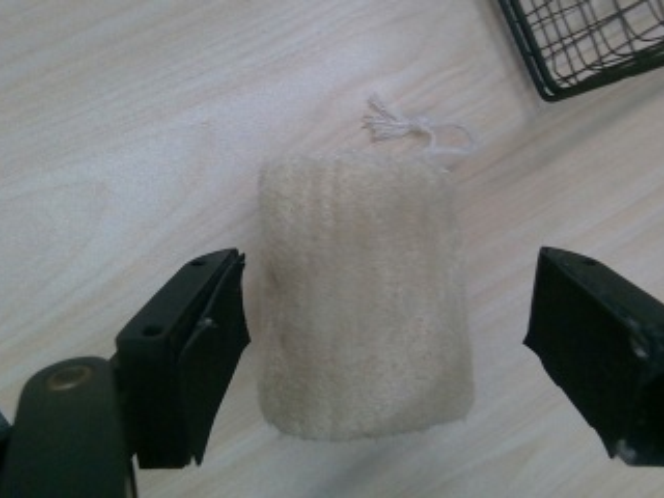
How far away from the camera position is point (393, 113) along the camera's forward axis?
0.562 feet

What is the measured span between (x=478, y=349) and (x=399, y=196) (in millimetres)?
102

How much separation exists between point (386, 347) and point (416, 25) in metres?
0.124

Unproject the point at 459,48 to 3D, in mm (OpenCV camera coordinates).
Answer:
(49, -77, 172)

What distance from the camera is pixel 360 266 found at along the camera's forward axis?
0.114 meters

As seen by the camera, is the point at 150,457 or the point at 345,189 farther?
the point at 345,189

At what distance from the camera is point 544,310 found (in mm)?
93

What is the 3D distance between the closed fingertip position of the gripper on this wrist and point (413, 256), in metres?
0.011

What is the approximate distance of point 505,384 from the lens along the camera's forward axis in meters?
0.192

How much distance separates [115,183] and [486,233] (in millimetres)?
142

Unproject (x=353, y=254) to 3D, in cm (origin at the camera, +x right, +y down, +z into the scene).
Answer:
(0.6, 0.1, 11.4)

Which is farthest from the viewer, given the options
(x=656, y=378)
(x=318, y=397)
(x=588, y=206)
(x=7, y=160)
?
(x=588, y=206)

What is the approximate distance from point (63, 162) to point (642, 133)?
0.229m

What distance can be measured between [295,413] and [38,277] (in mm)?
108

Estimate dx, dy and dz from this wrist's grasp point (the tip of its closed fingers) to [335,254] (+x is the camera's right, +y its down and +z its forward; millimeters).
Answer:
(-12, -6, 2)

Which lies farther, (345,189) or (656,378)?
(345,189)

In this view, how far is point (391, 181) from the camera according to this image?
11.5 cm

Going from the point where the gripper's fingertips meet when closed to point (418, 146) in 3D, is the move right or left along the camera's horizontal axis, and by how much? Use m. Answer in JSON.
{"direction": "right", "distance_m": 0.021}

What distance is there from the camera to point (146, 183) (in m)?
0.161

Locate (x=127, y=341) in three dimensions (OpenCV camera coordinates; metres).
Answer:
(-0.030, 0.014, 0.067)

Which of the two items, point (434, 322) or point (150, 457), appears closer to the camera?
point (150, 457)

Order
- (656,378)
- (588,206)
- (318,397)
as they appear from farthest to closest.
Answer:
(588,206)
(318,397)
(656,378)

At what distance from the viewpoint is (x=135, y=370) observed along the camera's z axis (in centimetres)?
6.8

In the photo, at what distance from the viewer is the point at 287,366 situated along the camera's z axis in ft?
0.388

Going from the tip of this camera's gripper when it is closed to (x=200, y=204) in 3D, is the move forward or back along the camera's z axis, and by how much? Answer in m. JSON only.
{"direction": "forward", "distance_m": 0.051}

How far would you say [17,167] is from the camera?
0.154 meters

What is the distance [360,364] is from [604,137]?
0.151 meters
